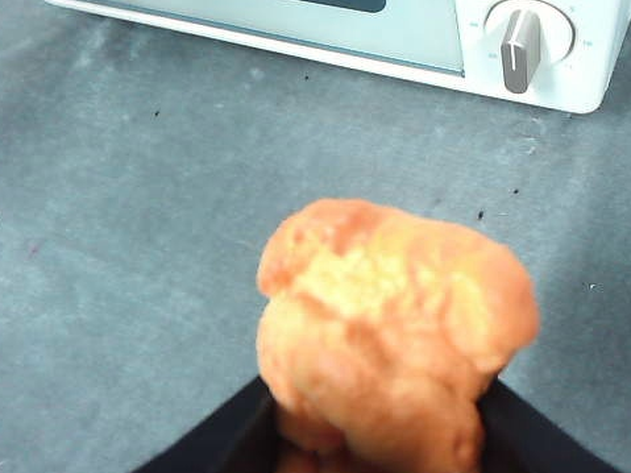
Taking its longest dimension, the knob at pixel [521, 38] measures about 3.3 cm.
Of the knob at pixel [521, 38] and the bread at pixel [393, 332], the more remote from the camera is the knob.
